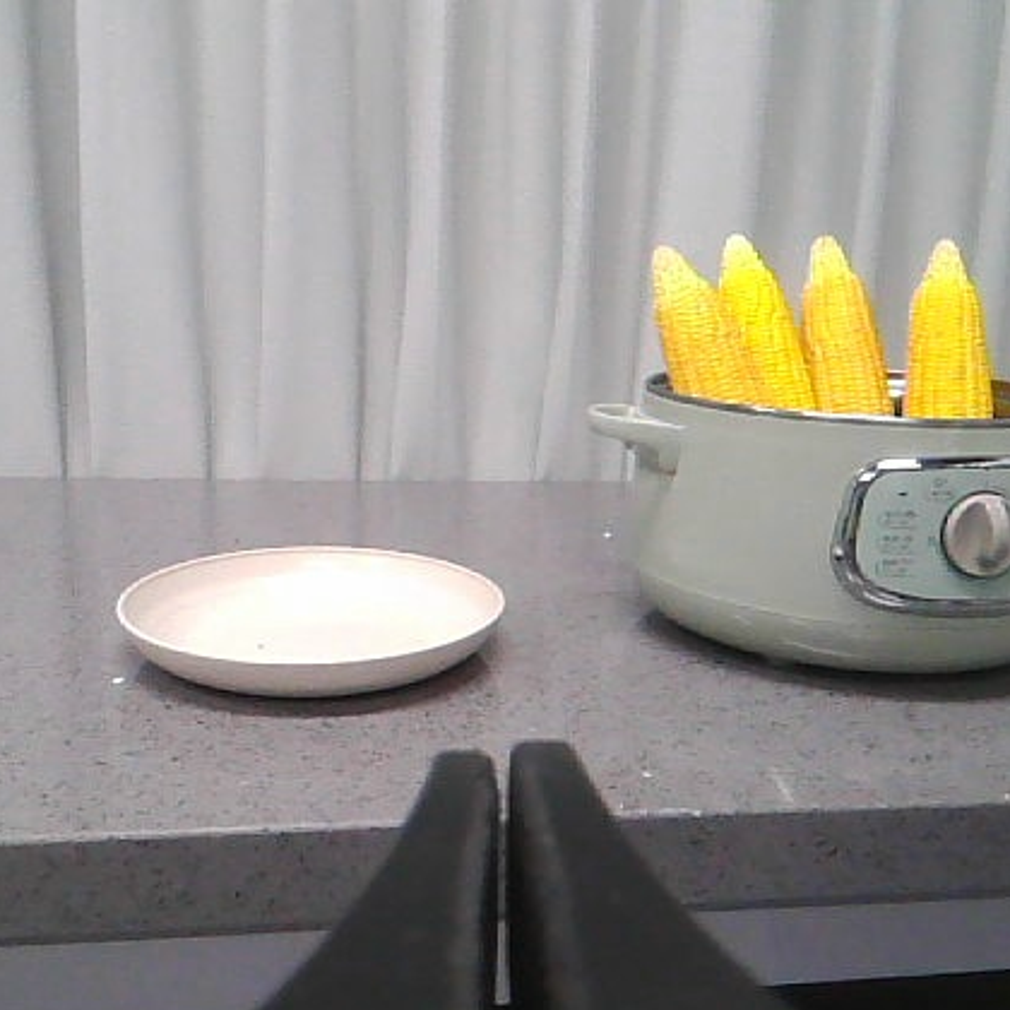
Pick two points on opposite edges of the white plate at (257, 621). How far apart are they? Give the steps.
Physical size ≈ 18.7 cm
Opposite edges: (121, 621), (494, 621)
Size in pixels = 494 - 121 = 373 px
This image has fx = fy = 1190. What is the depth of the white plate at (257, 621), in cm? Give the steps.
Depth = focal length × physical size / size in pixels = 1190 × 18.7 / 373 = 59.7 cm
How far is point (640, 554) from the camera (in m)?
0.644
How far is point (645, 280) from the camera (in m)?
1.054
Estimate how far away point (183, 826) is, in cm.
43.7
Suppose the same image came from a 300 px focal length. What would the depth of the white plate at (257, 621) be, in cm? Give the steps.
Depth = focal length × physical size / size in pixels = 300 × 18.7 / 373 = 15.0 cm
